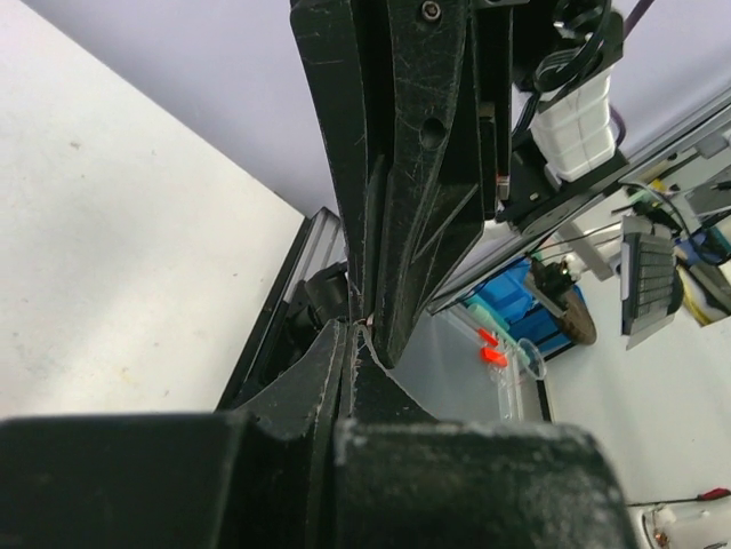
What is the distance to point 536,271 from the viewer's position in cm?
147.0

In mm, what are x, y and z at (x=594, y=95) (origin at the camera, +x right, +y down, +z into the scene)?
(171, -136, 329)

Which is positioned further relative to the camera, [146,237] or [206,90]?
[206,90]

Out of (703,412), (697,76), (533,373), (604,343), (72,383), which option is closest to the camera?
(72,383)

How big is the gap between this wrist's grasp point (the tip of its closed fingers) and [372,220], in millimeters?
39

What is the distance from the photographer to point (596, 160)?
42.6cm

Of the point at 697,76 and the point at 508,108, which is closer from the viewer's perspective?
the point at 508,108

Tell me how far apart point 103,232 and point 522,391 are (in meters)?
0.861

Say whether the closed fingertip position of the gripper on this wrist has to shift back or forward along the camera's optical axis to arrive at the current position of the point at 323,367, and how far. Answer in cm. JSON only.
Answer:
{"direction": "back", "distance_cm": 4.8}

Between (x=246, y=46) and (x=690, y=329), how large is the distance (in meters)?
2.447

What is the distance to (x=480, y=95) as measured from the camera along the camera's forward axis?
0.163m

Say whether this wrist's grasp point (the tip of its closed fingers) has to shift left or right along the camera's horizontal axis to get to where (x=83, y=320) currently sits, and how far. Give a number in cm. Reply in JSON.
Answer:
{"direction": "left", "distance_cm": 28.9}

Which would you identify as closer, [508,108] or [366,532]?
[366,532]

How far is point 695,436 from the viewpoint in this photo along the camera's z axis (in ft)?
6.419

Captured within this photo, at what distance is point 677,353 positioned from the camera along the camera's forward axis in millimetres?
2196

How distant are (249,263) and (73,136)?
281 millimetres

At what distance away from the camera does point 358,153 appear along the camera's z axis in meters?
0.152

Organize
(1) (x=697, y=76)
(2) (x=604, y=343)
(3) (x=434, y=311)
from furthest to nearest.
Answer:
(2) (x=604, y=343) → (3) (x=434, y=311) → (1) (x=697, y=76)

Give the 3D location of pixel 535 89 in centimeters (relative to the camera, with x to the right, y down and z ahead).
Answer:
(9.7, -10.7, 25.2)

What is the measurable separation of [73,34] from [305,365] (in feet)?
2.837

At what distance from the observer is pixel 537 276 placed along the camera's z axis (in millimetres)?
1460

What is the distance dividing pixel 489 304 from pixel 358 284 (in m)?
1.037

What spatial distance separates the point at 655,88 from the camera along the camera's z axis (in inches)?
24.88

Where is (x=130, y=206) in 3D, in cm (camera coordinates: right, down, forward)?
(-30.4, -9.6, 58.4)

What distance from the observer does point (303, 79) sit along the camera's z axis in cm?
71.2

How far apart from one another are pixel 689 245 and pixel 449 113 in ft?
9.855

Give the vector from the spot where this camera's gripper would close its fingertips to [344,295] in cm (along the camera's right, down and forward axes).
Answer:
(-1.8, 0.2, 39.7)
